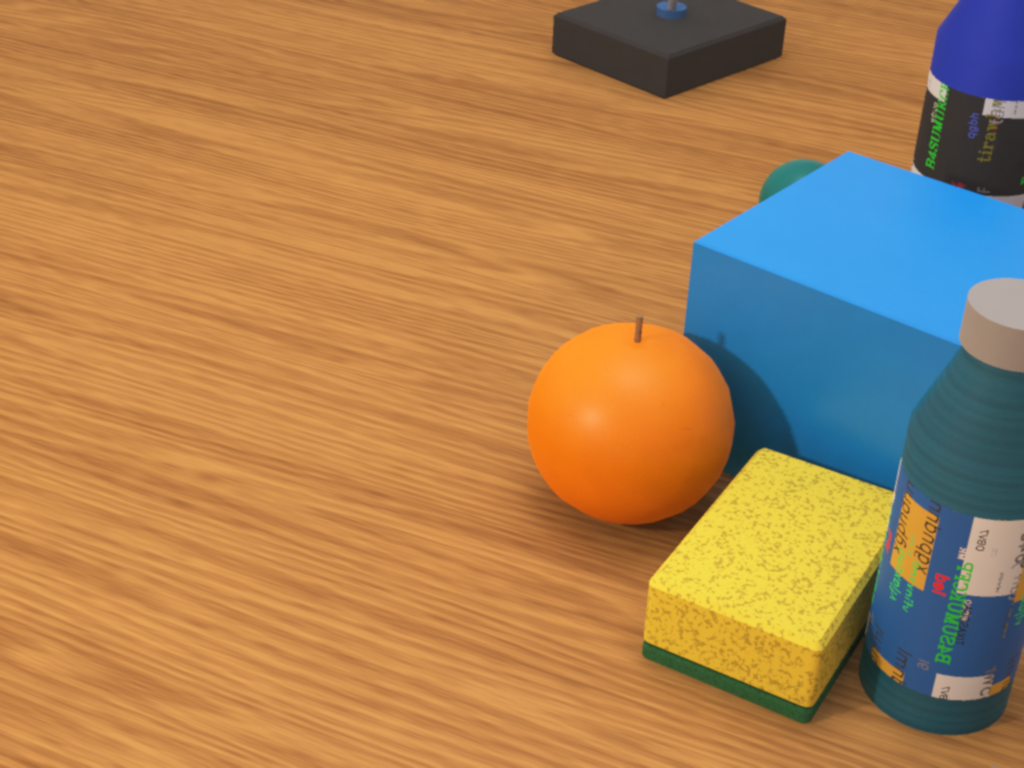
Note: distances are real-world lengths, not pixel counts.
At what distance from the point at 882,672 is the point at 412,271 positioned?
323 mm

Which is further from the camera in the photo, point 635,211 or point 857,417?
point 635,211

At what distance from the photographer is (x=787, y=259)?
1.834ft

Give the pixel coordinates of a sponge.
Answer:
(771, 585)

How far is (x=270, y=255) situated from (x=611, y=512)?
263 mm

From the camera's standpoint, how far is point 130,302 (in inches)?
27.58

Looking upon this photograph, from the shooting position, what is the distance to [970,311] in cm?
43.4

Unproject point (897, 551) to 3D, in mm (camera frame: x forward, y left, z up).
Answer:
(473, -116, -50)

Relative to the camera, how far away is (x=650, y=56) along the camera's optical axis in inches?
36.02

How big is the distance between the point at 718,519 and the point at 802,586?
0.041 metres

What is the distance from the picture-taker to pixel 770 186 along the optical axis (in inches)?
29.51

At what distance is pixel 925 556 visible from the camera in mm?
462

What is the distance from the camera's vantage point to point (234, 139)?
852mm

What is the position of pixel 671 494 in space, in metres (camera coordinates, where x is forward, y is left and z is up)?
(0.545, -0.055, -0.038)

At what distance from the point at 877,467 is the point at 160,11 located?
642 millimetres

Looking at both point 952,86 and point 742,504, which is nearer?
point 742,504

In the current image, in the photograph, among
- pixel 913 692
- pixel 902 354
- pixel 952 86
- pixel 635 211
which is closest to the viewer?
pixel 913 692

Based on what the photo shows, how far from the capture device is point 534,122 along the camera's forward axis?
88.6 cm
